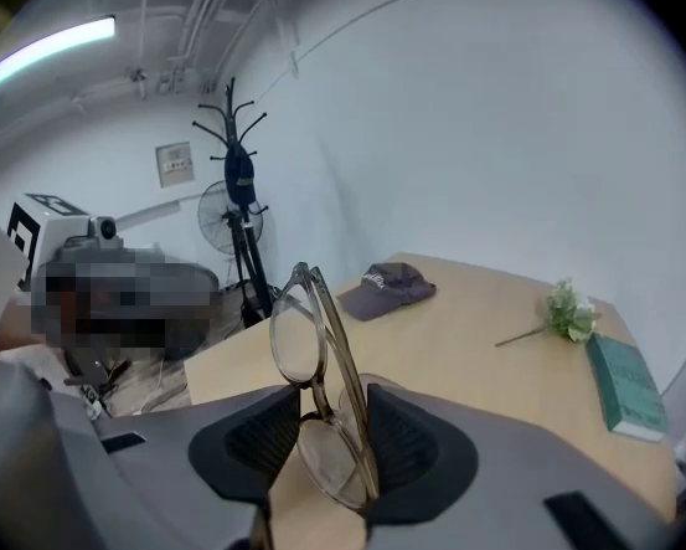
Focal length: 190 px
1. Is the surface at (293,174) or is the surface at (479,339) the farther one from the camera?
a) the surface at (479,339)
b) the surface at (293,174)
b
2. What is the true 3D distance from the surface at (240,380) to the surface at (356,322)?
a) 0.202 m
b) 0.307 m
b
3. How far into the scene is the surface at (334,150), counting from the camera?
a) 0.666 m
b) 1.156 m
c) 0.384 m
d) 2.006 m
b
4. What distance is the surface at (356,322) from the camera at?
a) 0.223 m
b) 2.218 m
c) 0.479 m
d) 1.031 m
c
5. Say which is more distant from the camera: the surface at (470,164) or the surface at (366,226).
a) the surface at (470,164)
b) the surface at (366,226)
b
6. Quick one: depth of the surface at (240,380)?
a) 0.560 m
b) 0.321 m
b
